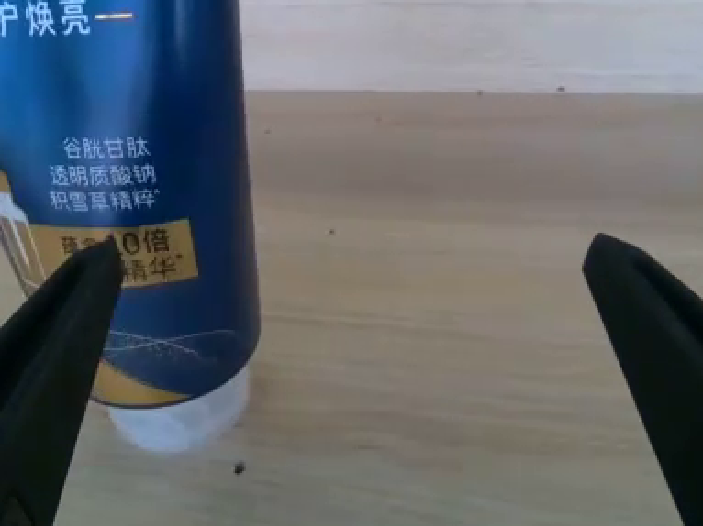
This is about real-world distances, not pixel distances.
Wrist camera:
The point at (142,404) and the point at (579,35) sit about 31 centimetres from each other.
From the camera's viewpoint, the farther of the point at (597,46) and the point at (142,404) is the point at (597,46).
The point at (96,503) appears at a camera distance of 18 centimetres.
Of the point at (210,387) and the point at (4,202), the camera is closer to the point at (4,202).
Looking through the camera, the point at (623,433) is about 19 centimetres away.
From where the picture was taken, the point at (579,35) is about 35 centimetres away.
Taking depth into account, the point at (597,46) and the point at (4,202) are 33 centimetres apart.
